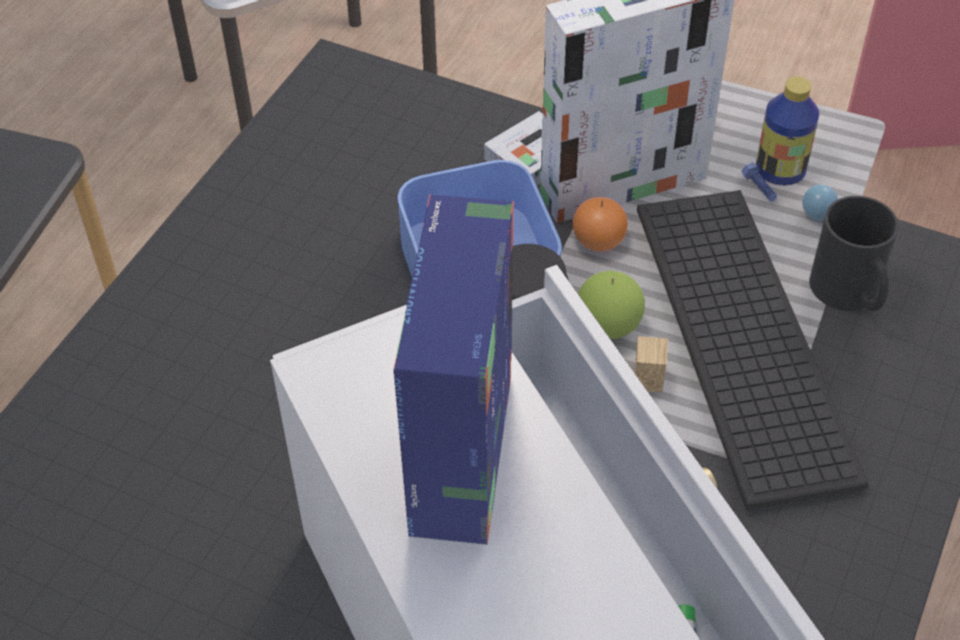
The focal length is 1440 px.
Query: The ball at pixel 818,201 — depth (m)?
Result: 1.70 meters
Query: Could you estimate how far the box at pixel 629,97 is from the camera (m)?
Result: 1.62 meters
Query: distance from camera to pixel 535,385 (m)?
Result: 1.39 meters
Query: Kindly provide the distance between the box at pixel 629,97 and the ball at pixel 818,201. Answer in m.
Result: 0.27 meters
Query: Please compare the bottle at pixel 788,134 and pixel 580,339 and say which is nearer to the camera.
Result: Pixel 580,339
Query: Quick one: pixel 696,441 or the bolt at pixel 758,180, which is farther out from the camera?
Result: The bolt at pixel 758,180
Query: How far from the camera would you say pixel 623,507 is (m)?
Result: 1.30 meters
Query: Could you estimate how much farther pixel 628,114 is from the camera than pixel 621,547 (m)?
Result: 0.52 meters
